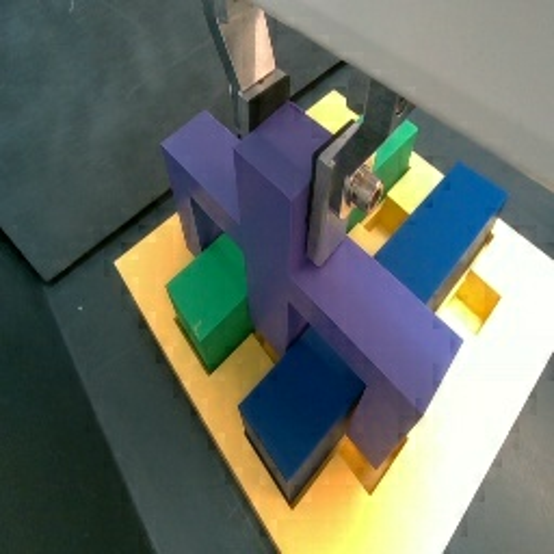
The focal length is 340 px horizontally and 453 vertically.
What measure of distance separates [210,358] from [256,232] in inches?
3.23

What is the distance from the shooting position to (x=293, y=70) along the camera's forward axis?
0.393 meters

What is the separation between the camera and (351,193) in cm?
11.3

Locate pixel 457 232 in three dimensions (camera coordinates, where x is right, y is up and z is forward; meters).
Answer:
(0.117, 0.022, 0.210)

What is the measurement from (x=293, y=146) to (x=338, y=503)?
0.438 ft

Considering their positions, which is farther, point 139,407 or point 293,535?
point 139,407

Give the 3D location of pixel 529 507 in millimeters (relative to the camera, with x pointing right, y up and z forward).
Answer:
(166, -110, 216)

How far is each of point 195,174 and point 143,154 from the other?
185 millimetres

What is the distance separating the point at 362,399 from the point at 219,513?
0.127 m

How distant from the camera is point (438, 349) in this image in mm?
126

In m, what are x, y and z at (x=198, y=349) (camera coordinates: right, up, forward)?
(-0.044, -0.032, 0.207)

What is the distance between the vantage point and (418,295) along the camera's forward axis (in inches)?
7.55

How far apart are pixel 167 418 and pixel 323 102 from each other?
244 mm

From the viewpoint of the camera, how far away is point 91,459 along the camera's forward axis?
215mm

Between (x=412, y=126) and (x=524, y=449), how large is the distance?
188mm

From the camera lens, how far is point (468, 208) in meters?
0.218

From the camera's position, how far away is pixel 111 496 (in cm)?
21.0

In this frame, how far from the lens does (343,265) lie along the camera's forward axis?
14.2cm

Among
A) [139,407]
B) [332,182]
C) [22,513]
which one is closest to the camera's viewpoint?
[332,182]

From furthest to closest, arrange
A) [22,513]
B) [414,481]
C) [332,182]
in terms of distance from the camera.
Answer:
[414,481] > [22,513] > [332,182]

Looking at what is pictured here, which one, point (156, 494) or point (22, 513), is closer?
point (22, 513)

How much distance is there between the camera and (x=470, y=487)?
0.173m
